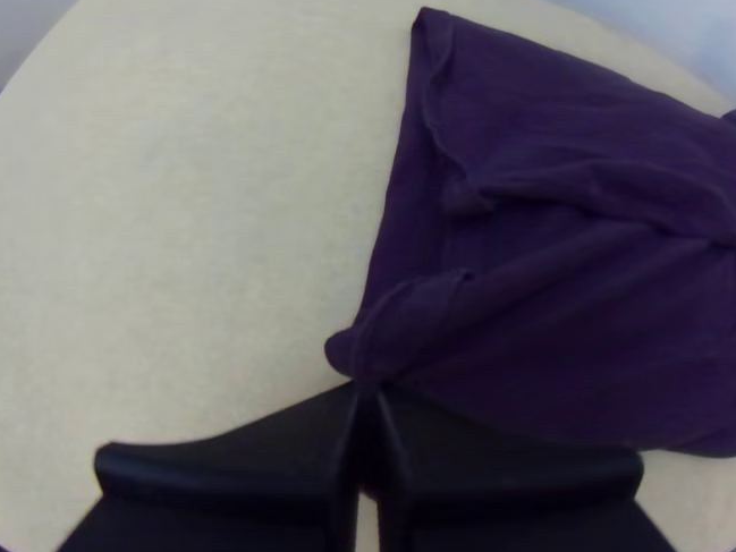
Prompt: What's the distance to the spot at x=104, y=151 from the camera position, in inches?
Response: That's 7in.

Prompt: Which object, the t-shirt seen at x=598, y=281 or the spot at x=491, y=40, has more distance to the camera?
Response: That would be the spot at x=491, y=40.

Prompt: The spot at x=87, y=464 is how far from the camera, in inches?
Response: It's roughly 5in from the lens.

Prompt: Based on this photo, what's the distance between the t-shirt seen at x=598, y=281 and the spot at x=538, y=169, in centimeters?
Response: Straight line: 6cm.

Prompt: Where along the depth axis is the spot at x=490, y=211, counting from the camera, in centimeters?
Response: I'd estimate 18cm.

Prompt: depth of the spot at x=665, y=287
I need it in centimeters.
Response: Maybe 17cm.

